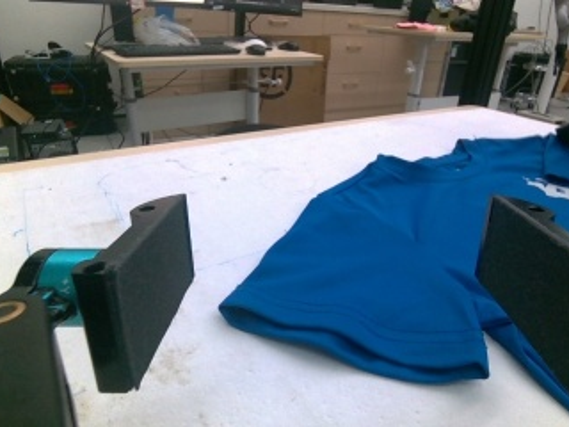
true distance pixel (440, 162) to pixel (159, 59) = 125.5 cm.
depth to pixel (440, 162) = 37.9 cm.
pixel (223, 191) or pixel (31, 48) farther away = Pixel (31, 48).
distance camera to pixel (159, 59) = 137.0 cm.
proximity winner pixel (79, 47) vs pixel (43, 189) = Pixel (43, 189).
pixel (495, 383) range from camera = 15.7 cm.
range pixel (495, 383) to pixel (43, 189) = 32.5 cm.
